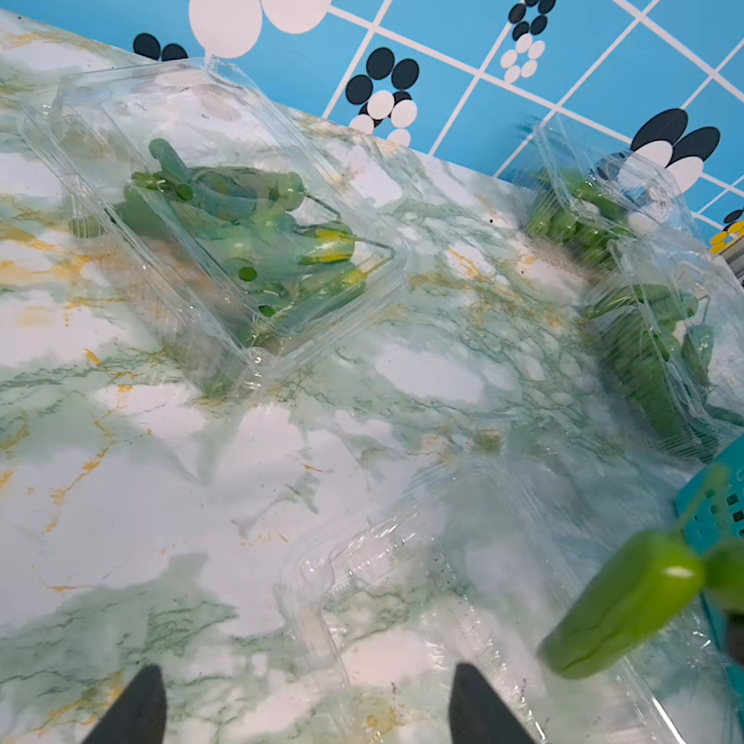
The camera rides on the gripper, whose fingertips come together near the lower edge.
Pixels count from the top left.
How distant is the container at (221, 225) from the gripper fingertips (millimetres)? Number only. 209
